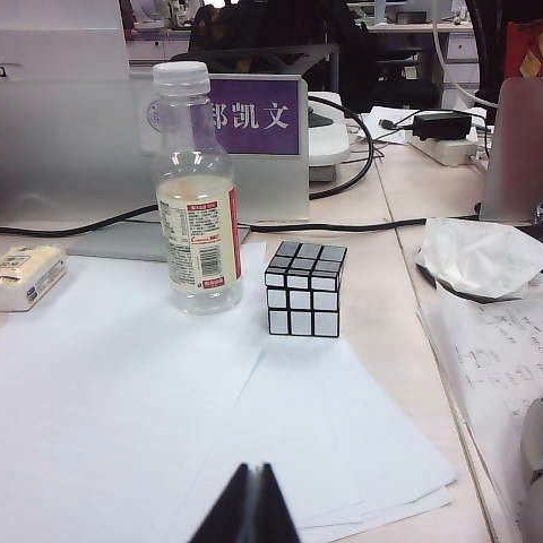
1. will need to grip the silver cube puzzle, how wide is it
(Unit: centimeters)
5.7 centimeters.
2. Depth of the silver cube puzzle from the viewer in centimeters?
39.9 centimeters.
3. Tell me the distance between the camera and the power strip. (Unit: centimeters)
80.8 centimeters.
